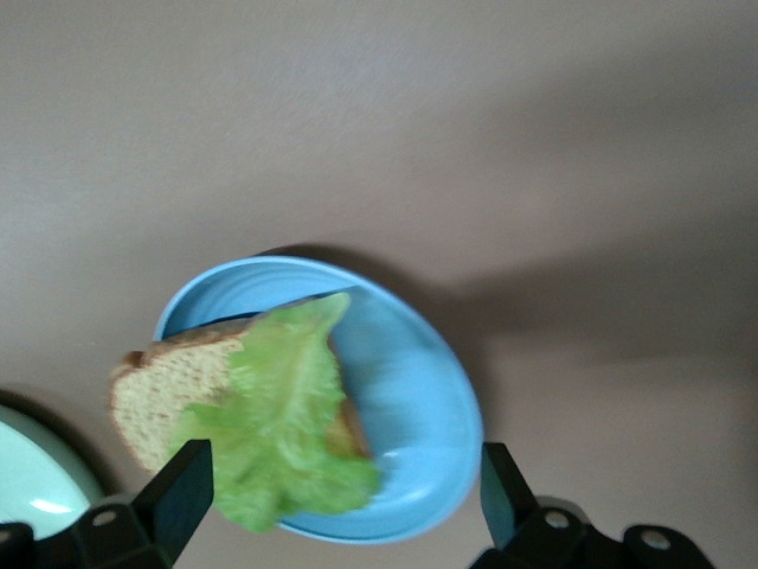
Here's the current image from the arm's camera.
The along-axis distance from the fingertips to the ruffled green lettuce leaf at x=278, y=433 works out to 6.9 cm.
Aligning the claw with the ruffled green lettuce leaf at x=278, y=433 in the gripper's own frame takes 4.1 cm left and 2.4 cm down.
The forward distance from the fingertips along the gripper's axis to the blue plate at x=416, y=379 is 8.0 cm.
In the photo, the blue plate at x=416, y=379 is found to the right of the gripper.
